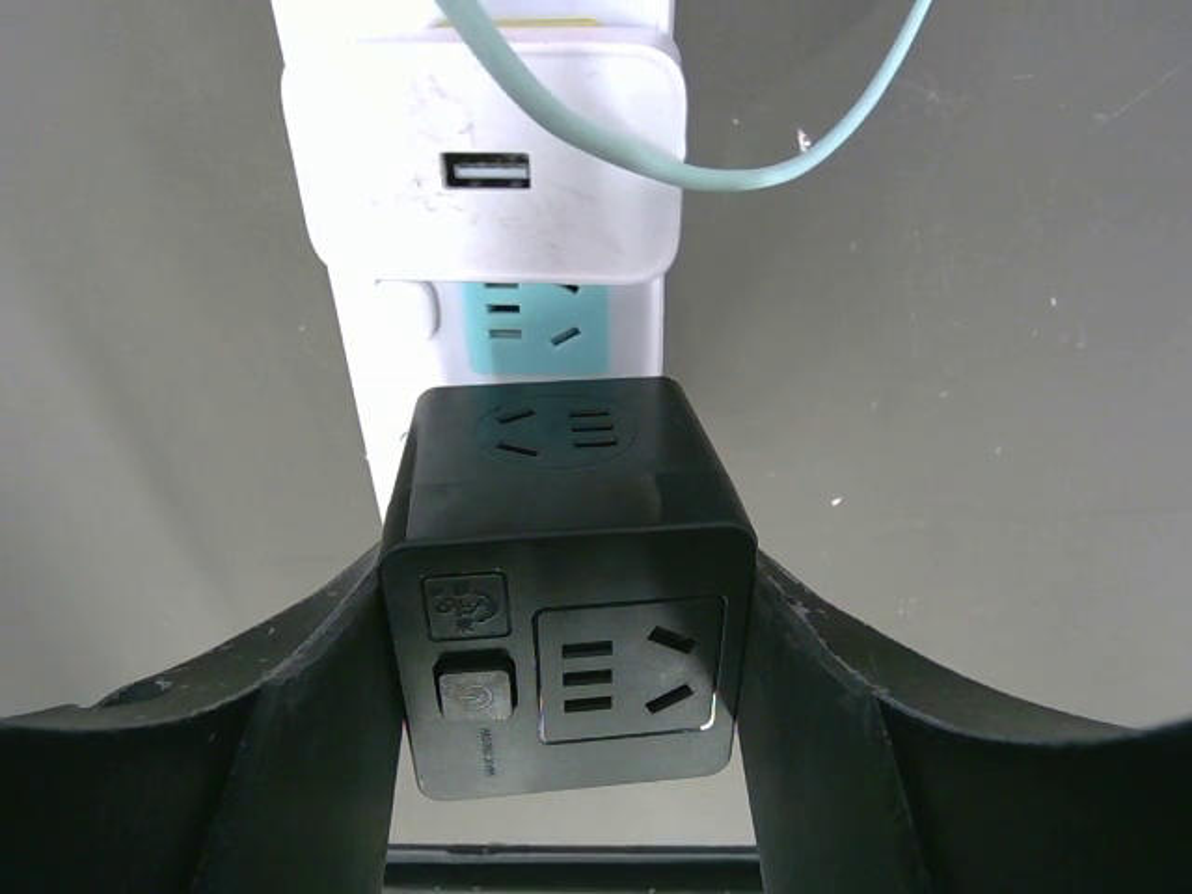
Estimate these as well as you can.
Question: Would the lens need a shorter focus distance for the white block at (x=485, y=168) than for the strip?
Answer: yes

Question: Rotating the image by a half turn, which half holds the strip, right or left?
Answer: right

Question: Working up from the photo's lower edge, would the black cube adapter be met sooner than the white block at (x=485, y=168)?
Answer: yes

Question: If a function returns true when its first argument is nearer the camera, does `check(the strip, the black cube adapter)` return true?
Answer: no

